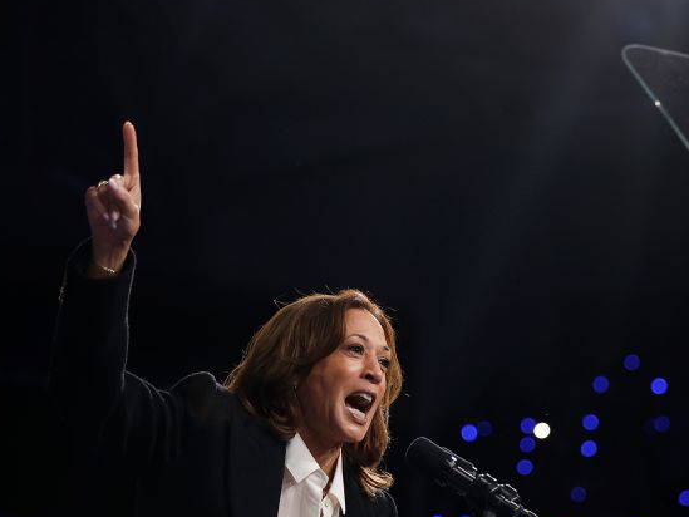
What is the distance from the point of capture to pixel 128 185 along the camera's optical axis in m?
4.40

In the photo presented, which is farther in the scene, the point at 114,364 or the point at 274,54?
the point at 274,54

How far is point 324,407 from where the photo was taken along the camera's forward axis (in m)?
4.84

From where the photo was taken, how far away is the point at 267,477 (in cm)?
461

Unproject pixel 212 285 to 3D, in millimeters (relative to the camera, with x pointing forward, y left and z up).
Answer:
(19610, 743, -152)

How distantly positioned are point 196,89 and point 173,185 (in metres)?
1.01

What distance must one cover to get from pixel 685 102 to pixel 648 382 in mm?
12773

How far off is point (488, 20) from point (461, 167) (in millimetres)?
4187

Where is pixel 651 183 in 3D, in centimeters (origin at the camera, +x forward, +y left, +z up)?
(1888, -167, 41)

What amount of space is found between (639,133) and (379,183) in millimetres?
2151

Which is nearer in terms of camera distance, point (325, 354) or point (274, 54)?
point (325, 354)

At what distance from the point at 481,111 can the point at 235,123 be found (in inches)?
108

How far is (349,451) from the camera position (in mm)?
5033

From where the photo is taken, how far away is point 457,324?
63.9ft

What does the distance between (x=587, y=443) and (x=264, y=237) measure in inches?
147

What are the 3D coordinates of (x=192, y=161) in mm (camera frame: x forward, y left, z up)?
(19162, 837, 536)

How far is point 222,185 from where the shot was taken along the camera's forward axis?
19.9 m

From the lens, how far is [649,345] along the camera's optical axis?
18648 millimetres

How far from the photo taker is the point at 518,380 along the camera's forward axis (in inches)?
753

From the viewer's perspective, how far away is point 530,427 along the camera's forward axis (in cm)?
1765
